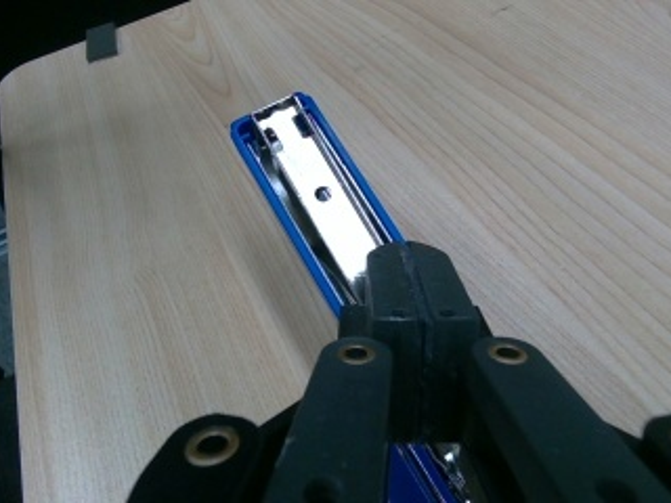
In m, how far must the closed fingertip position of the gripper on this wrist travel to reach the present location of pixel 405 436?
0.041

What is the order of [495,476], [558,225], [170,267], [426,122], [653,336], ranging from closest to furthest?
[495,476]
[653,336]
[558,225]
[170,267]
[426,122]

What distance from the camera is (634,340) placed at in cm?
14.1

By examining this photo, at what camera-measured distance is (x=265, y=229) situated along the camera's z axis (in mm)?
199

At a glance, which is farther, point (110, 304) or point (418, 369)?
point (110, 304)

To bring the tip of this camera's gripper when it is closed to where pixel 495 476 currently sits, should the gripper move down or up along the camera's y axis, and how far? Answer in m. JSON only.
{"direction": "down", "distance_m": 0.025}

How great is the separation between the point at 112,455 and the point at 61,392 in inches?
1.38

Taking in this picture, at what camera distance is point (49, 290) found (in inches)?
7.91

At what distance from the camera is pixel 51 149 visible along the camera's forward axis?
263 millimetres

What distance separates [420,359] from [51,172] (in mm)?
246

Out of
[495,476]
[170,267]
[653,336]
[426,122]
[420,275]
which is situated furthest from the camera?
[426,122]

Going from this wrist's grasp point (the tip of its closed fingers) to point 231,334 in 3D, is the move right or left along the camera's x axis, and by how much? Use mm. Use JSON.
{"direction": "left", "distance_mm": 54}

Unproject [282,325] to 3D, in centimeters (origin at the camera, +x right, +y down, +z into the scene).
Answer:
(-1.9, 2.7, 16.9)

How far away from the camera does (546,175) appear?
0.188 m

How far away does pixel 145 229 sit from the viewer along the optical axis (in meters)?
0.212

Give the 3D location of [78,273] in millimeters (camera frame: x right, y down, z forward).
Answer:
(-110, 9, 203)

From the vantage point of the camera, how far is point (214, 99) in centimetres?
26.5

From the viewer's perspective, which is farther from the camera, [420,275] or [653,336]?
[653,336]

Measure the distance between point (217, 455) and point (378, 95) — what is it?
0.712ft

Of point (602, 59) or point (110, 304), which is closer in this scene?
point (110, 304)

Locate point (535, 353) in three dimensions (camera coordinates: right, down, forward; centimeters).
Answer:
(3.1, 1.6, 6.9)

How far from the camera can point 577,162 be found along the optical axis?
189mm

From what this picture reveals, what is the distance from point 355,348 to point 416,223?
120 millimetres

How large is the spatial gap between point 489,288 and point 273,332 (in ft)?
0.262

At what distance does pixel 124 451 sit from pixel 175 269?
0.236 ft

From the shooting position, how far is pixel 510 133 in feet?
0.678

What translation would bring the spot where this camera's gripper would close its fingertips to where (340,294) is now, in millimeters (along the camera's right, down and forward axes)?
(-14, 6, 20)
